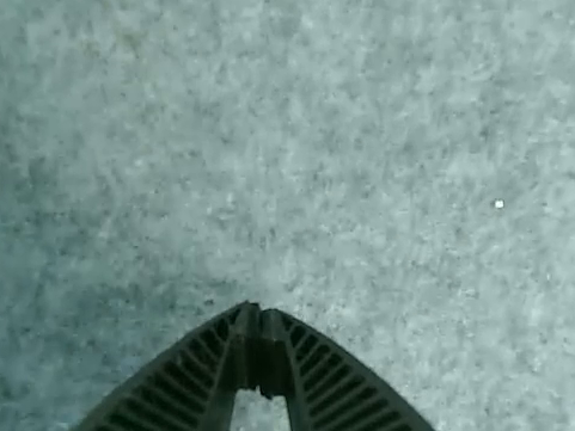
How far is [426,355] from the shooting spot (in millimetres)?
135

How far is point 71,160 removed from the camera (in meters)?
0.139

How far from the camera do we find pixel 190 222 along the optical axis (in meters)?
0.138

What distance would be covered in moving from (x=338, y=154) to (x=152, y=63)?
0.179 feet

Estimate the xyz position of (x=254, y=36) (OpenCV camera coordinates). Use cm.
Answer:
(-0.9, -4.8, 14.6)

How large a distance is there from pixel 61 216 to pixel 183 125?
0.038 meters

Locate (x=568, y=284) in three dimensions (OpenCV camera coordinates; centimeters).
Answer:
(7.4, 1.8, 13.9)

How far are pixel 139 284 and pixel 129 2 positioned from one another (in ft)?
0.245

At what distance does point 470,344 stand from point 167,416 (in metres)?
0.081

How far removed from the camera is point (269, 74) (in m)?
0.145

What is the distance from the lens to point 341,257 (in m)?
0.139

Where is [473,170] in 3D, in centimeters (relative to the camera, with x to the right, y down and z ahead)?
(5.0, -1.2, 14.4)

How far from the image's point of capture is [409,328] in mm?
136

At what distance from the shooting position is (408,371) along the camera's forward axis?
0.134 metres

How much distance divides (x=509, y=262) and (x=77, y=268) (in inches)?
4.35

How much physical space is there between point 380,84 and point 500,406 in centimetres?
8.9

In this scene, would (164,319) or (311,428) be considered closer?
(311,428)

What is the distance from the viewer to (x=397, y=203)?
142 mm

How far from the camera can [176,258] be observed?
137 mm
